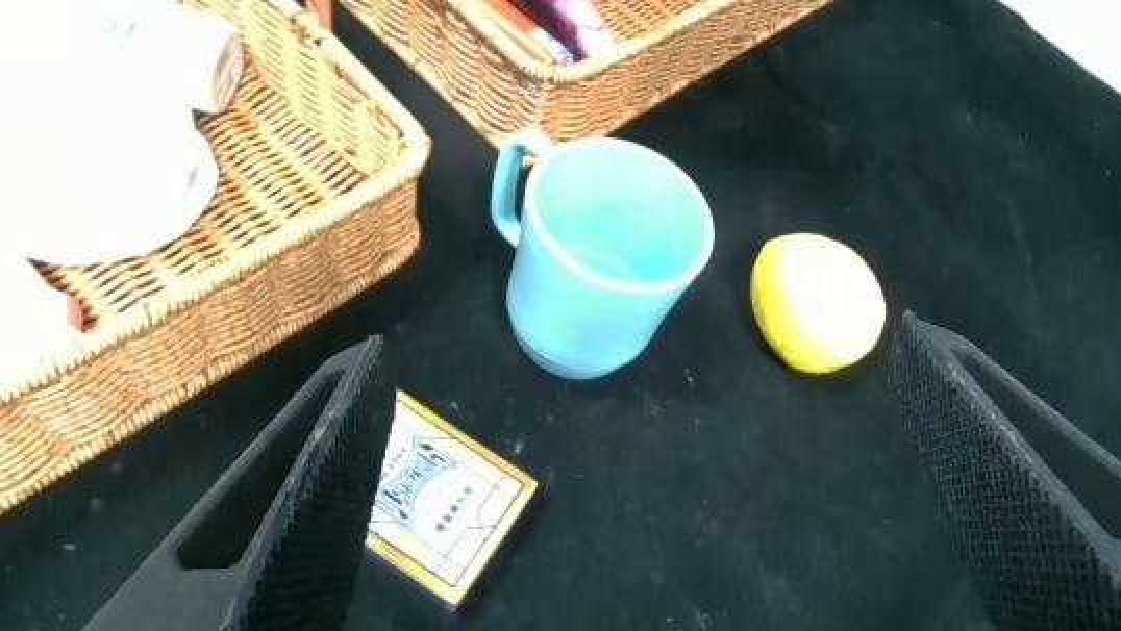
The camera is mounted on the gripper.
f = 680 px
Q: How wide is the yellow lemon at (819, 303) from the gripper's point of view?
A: It's about 6.8 centimetres across.
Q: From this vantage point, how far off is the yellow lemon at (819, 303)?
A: Somewhere near 34.5 centimetres.
